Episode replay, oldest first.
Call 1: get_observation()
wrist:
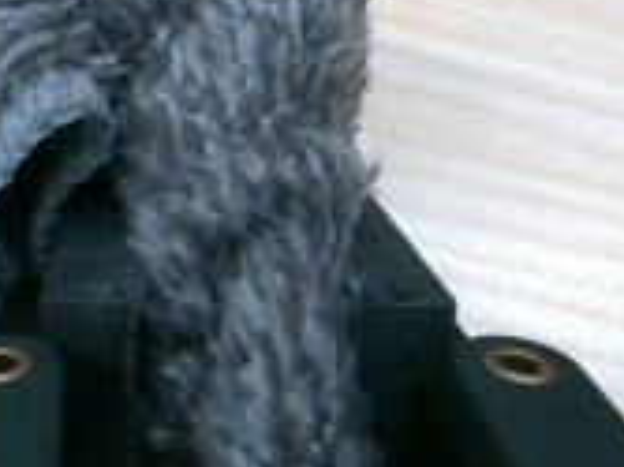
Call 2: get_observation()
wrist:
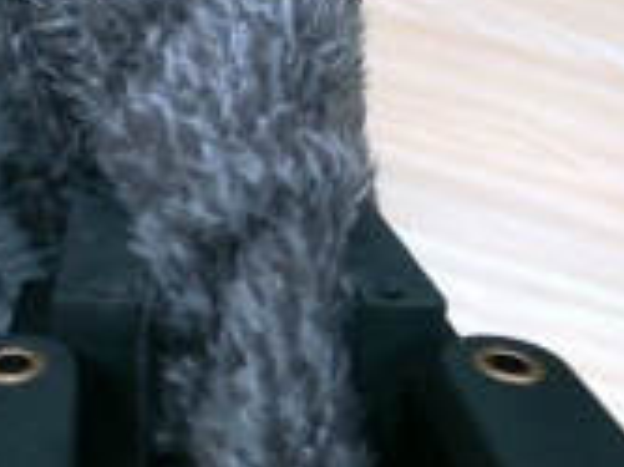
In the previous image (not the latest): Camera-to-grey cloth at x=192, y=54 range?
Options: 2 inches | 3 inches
3 inches

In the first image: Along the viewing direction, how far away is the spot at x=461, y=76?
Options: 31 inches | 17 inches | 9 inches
9 inches

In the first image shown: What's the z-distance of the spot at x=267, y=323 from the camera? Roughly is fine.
3 inches

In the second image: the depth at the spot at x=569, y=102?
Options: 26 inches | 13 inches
13 inches

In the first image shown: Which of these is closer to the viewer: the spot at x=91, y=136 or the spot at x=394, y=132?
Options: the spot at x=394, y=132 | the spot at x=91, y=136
the spot at x=91, y=136

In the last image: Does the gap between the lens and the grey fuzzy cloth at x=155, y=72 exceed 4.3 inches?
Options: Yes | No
No

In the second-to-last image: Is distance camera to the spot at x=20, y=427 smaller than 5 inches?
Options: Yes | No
Yes

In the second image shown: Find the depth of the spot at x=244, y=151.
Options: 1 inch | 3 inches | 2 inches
3 inches

